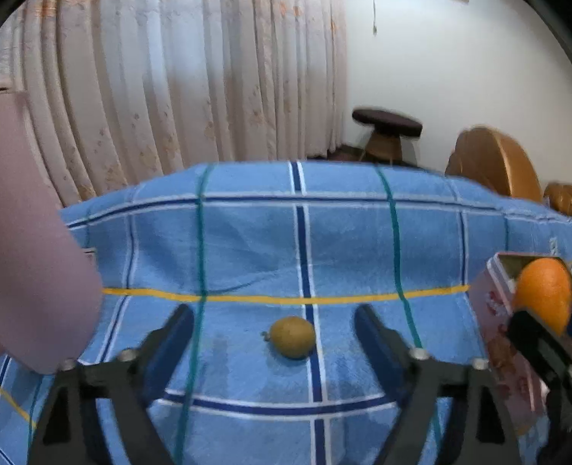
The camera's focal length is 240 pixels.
Question: Estimate the camera's range to the surface at (139, 315). Use centimeters. Digits only.
Answer: 14.8

Question: Where along the depth axis is the small yellow-brown fruit, counting from the camera? Use centimeters. Digits only.
Answer: 12.7

Question: Where in the image do you see a blue plaid cloth, and how far from the camera (in centimeters)?
Answer: (250, 246), 17.6 centimetres

